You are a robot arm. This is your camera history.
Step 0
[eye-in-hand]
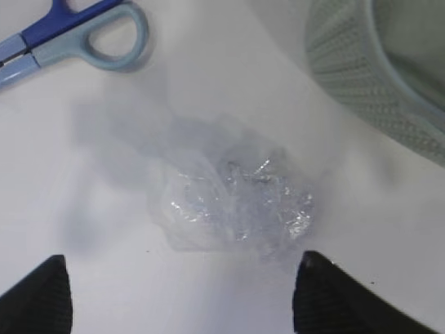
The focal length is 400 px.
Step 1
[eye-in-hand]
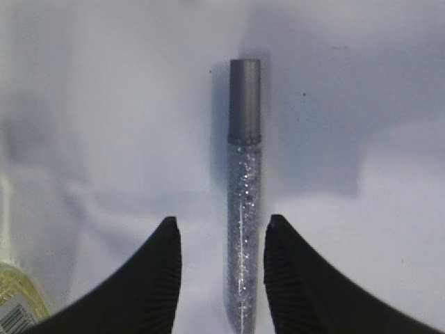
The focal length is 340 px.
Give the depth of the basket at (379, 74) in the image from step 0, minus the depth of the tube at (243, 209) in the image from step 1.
-0.023 m
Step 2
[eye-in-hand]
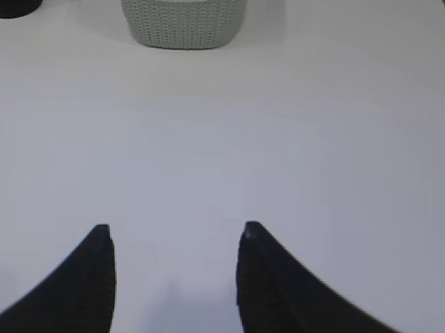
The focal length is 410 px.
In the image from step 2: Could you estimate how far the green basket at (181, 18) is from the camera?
0.462 m
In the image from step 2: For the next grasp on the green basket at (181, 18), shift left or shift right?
Right
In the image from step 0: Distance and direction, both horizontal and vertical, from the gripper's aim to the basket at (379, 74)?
Right: 0.058 m, up: 0.053 m
